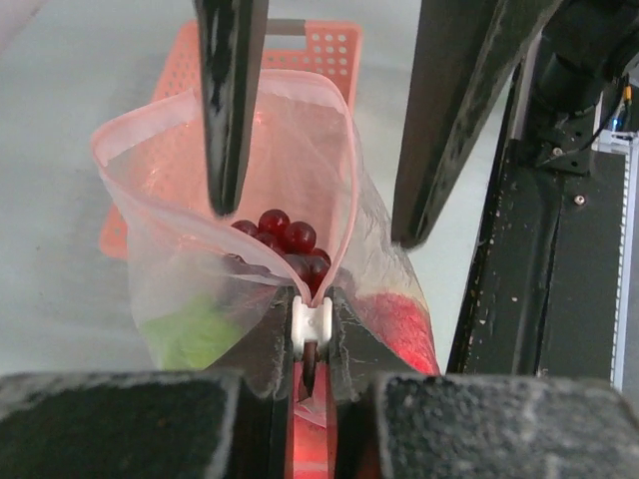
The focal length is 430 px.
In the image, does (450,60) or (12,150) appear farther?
(12,150)

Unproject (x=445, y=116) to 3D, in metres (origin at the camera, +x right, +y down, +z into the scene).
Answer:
(0.024, -0.023, 0.080)

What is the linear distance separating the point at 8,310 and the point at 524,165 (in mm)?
571

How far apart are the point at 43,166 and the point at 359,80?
0.407 metres

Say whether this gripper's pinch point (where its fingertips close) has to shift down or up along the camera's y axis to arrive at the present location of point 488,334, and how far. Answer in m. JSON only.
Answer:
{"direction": "down", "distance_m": 0.068}

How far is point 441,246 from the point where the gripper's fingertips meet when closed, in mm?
314

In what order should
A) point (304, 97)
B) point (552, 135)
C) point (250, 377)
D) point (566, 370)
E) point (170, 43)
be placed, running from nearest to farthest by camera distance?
point (250, 377) → point (304, 97) → point (566, 370) → point (552, 135) → point (170, 43)

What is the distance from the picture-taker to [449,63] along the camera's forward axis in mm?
77

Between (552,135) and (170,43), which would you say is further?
(170,43)

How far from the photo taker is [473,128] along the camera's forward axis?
0.081 metres

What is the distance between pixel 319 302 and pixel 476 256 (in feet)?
1.128

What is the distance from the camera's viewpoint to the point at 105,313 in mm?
439

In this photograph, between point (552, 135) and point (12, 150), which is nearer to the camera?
point (552, 135)

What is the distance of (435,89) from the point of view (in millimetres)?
82

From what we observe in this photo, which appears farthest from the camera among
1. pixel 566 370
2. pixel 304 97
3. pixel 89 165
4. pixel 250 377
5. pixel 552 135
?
pixel 89 165

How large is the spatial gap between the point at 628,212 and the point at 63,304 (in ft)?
1.927

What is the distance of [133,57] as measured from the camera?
59.2cm

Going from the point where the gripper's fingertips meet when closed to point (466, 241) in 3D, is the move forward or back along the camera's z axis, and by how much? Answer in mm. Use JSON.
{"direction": "forward", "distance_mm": 287}

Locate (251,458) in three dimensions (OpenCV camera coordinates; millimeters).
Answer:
(-7, 23, 45)

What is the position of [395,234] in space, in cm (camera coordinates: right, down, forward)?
(1.7, -0.1, 9.6)

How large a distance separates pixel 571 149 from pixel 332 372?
474mm

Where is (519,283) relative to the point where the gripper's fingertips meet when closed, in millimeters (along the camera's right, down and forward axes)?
(193, 23, 259)

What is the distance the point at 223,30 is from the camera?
0.240 ft

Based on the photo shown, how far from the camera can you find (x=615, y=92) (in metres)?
0.485

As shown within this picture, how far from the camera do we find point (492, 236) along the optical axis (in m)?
0.432

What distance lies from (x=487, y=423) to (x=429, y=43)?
82 mm

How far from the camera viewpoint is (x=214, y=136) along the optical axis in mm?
83
